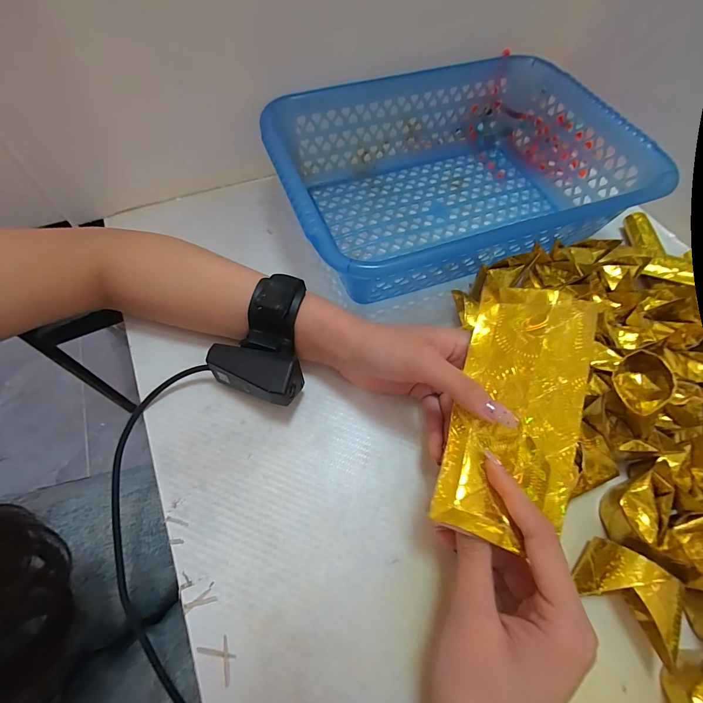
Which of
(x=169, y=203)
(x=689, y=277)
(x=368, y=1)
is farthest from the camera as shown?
(x=169, y=203)

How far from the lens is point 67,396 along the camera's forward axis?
1048 mm

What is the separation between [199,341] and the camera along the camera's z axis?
0.309 m

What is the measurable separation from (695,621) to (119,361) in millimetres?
1350

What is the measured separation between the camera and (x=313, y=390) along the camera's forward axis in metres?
0.292

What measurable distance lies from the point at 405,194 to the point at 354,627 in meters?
0.399

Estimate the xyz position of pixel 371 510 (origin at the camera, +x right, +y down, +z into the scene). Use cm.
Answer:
(1.4, 11.2, 24.9)

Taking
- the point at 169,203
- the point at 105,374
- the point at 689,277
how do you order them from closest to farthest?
the point at 689,277 → the point at 169,203 → the point at 105,374

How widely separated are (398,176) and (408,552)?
386mm

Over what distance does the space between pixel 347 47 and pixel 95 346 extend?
1.158m

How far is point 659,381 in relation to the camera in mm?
244

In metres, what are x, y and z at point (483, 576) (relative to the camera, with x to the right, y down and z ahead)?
(0.069, 0.118, 0.187)

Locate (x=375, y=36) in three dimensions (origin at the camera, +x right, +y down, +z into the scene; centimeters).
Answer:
(1.8, -23.8, 26.8)

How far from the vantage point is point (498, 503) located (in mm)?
202

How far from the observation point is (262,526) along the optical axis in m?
0.243

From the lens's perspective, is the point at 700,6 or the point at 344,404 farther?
the point at 700,6

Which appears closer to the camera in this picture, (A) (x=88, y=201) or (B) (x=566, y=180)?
(A) (x=88, y=201)

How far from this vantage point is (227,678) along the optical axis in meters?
0.204

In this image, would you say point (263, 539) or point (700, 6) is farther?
point (700, 6)

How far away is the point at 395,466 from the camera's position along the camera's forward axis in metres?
0.265

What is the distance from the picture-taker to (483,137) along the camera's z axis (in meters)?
0.447

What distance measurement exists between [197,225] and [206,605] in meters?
0.348

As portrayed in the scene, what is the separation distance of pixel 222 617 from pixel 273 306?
19.8cm
